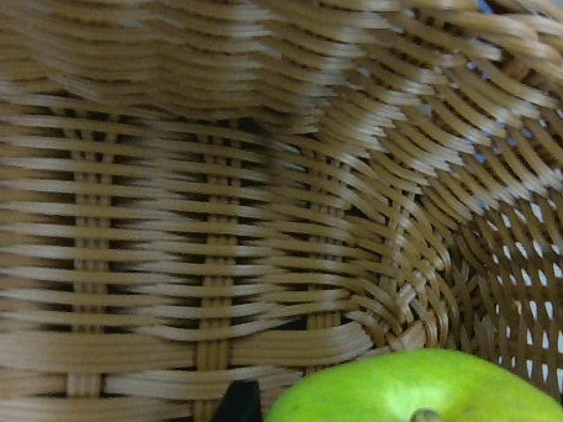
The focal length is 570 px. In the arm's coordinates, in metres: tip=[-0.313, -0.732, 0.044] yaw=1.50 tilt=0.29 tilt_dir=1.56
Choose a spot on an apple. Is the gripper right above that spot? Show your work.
Apple: pixel (430, 417)
Where the gripper would land: (380, 363)
Offset right in the image ~ -0.007 m, after correcting for the viewing angle (in raw pixels, the point is right of the landing spot)
Offset up in the image ~ 0.010 m, after correcting for the viewing angle (in raw pixels, the point is below the landing spot)
Image right, in the arm's axes = (cos(yaw), sin(yaw)) = (cos(1.50), sin(1.50)) = (0.071, 0.997)
Image up, in the arm's axes = (-sin(yaw), cos(yaw)) = (-0.997, 0.071)
Move = offset right * image right + offset up * image up = -0.007 * (0.071, 0.997) + 0.010 * (-0.997, 0.071) = (-0.010, -0.006) m
New position = tip + move = (-0.313, -0.732) + (-0.010, -0.006) = (-0.323, -0.738) m
Length of the move = sqrt((-0.010)**2 + (-0.006)**2) = 0.012 m
Lined up (within 0.02 m)? 0.012 < 0.02, so yes
